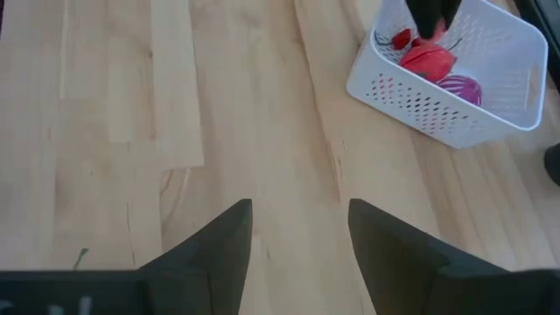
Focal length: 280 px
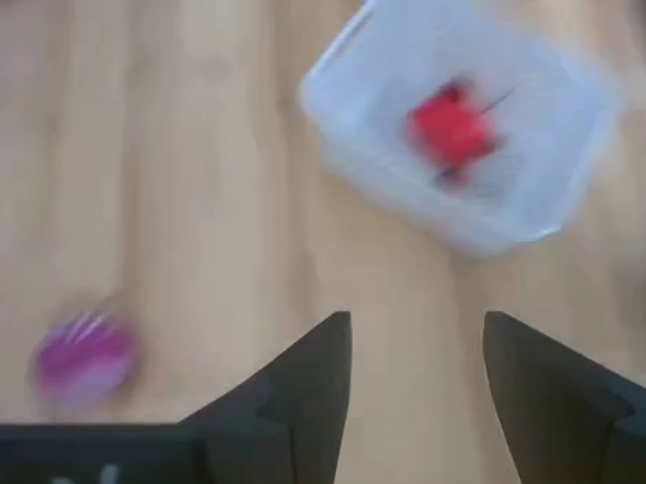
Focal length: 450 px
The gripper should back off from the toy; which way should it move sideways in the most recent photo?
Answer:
right
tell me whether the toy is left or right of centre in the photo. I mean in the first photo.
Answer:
right
